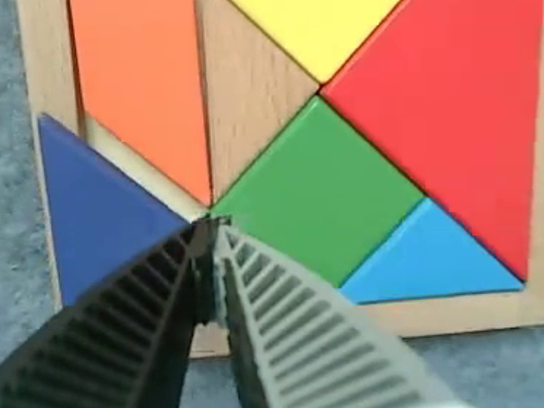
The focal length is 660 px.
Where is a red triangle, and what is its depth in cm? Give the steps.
Position in the image: (437, 87)
Edges: (363, 46), (538, 57)
Size in pixels = √((538 − 363)² + (57 − 46)²) = 175 px
Actual size ≈ 3.9 cm
Depth = focal length × actual size / size in pixels = 660 × 3.9 / 175 = 14.7 cm
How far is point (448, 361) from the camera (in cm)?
16.8
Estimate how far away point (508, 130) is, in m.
0.147
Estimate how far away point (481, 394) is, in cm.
17.1
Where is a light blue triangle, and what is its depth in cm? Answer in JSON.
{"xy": [429, 259], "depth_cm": 15.2}
